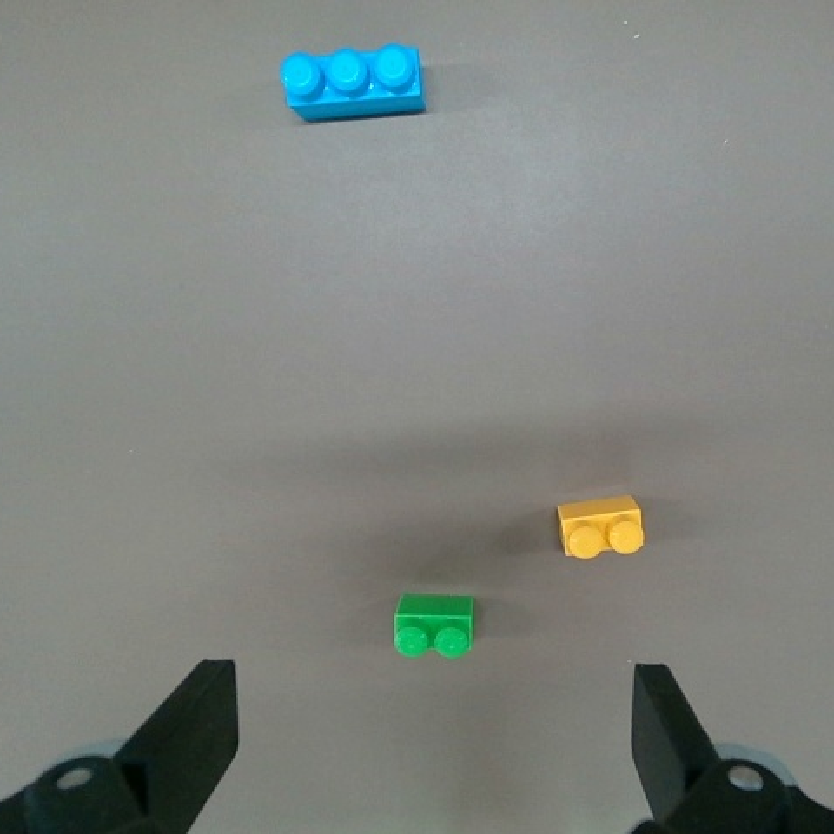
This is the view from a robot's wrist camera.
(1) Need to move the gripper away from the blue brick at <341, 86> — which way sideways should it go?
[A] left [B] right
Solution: B
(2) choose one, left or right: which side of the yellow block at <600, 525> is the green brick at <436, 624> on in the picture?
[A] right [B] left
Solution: B
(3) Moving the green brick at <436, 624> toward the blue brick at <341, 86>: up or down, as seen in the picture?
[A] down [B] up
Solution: B
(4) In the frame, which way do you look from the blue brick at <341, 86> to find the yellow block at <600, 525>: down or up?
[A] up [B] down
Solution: B
